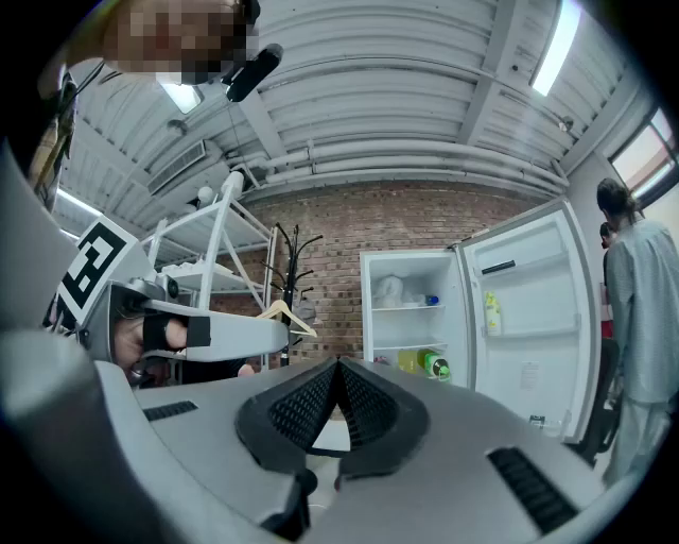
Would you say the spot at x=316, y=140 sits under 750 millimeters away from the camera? No
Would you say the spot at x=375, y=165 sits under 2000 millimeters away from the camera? Yes
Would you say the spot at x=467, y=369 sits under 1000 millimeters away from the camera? Yes
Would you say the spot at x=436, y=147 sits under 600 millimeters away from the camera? No
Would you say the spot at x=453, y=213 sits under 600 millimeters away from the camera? No
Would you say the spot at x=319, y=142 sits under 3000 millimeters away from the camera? Yes
